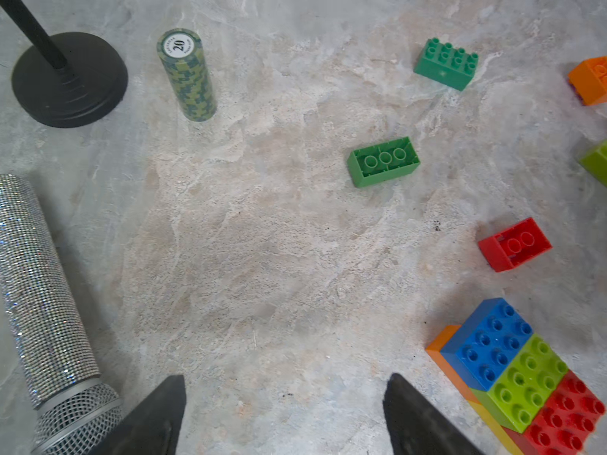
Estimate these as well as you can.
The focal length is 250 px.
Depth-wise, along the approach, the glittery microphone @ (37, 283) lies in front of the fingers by nine centimetres.
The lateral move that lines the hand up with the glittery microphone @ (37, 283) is nineteen centimetres to the left.
